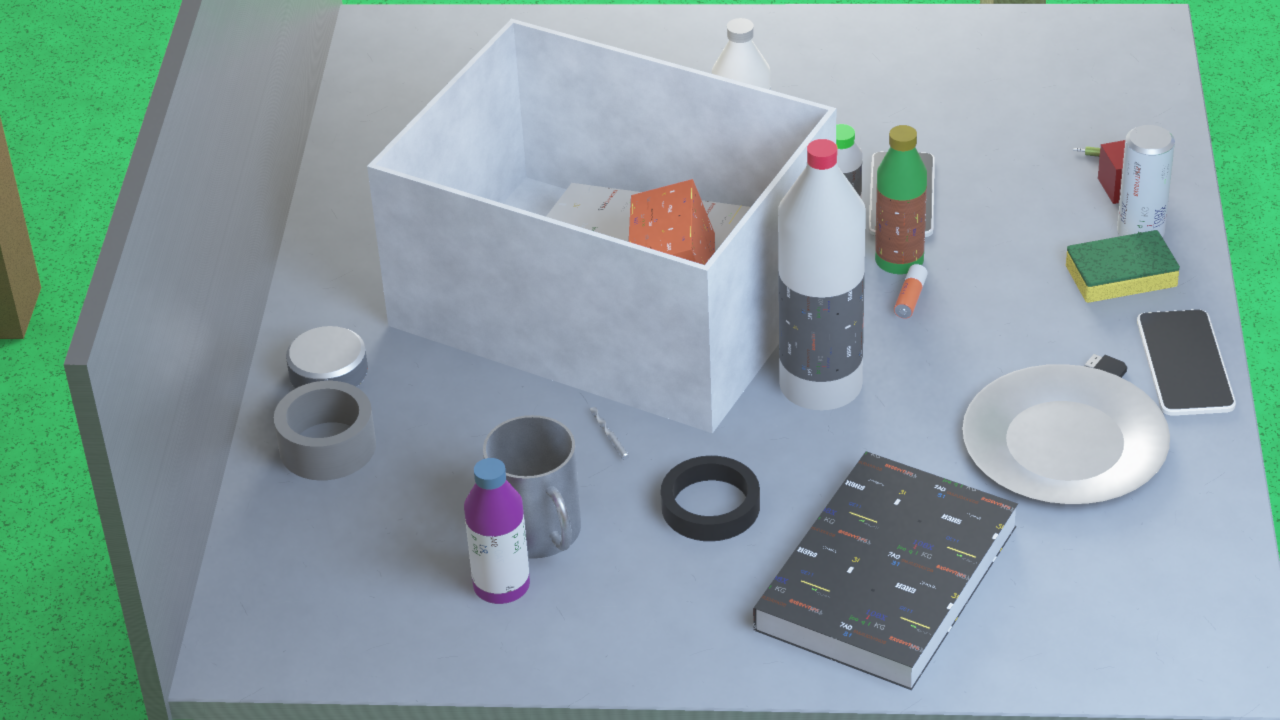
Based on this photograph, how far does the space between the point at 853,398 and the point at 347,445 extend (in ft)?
1.749

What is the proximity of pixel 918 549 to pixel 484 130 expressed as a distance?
2.430 feet

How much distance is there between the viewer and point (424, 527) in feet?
9.091

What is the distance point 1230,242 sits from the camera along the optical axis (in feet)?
13.635

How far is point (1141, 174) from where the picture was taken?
299.4 centimetres

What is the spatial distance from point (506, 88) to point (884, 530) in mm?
727

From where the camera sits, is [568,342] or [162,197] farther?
[568,342]

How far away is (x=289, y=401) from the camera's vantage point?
285.1 cm

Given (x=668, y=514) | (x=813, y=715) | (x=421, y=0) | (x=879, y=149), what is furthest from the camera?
(x=421, y=0)

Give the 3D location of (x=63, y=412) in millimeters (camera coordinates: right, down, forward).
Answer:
(-836, 76, 3971)

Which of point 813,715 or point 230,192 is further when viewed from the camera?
point 230,192

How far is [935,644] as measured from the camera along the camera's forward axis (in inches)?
102.79

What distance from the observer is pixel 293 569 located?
2734mm

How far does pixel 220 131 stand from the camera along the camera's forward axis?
9.228ft

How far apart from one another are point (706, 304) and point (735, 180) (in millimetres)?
328

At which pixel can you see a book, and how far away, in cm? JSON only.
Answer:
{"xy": [886, 569], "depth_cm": 265.6}

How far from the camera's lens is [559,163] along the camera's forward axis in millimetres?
3156

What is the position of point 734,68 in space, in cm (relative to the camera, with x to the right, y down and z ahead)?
(10.6, -32.7, 307.3)
